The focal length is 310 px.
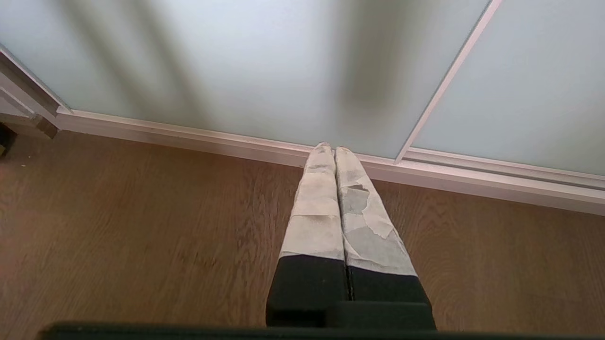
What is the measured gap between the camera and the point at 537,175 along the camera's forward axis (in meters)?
0.704

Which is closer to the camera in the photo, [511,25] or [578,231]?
[511,25]

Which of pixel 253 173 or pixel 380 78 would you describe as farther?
pixel 253 173

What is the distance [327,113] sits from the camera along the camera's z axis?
1.983 feet

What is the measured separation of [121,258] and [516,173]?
0.935m

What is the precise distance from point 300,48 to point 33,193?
2.518 feet

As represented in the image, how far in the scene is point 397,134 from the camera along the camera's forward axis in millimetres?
628

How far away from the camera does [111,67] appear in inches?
23.06

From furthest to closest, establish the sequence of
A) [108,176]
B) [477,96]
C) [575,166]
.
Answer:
[108,176] → [575,166] → [477,96]

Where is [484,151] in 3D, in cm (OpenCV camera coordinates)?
(38.0, -4.2, 63.4)

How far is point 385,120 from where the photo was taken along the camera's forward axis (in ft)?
1.936

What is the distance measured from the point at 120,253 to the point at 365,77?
66.0 cm

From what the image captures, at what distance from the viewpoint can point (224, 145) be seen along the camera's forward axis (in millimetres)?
778

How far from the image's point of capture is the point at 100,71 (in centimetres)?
60.0

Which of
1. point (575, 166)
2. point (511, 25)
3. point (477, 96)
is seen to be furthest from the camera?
point (575, 166)

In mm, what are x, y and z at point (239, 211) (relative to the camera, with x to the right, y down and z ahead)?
(-161, 100, 752)

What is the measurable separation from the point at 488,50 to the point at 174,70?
1.711 feet

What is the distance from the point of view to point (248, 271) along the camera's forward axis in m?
0.691

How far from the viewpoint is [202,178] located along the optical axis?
78.5cm

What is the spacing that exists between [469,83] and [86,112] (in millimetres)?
877

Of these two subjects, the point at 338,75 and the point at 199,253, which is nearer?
the point at 338,75

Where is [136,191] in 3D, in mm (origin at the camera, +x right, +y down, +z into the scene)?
(-426, 51, 761)

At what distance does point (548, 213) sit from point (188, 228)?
0.933 m
